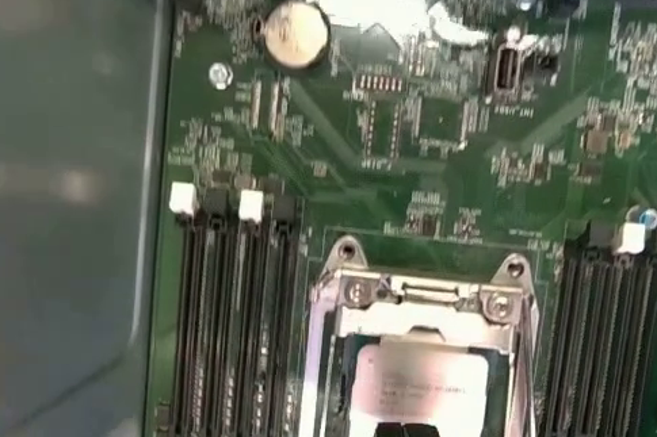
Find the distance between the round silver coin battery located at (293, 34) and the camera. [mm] 168 mm
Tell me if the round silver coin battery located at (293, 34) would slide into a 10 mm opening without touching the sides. no
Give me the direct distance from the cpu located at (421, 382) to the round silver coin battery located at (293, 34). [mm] 119 mm
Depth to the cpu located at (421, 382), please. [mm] 176 mm
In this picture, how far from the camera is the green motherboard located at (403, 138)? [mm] 177 mm
